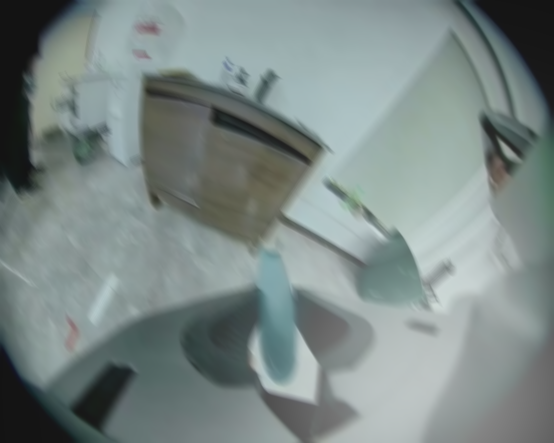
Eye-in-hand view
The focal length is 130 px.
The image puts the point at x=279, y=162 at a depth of 421 mm.
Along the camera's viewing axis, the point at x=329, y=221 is 1165 mm out.
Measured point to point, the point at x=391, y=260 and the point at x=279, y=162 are 1262 mm apart.
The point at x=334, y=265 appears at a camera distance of 1252 mm.
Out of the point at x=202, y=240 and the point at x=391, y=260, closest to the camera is the point at x=202, y=240.
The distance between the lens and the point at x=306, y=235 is 1322 mm.
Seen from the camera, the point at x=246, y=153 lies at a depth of 401 mm.
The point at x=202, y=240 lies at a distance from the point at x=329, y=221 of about 1048 mm.
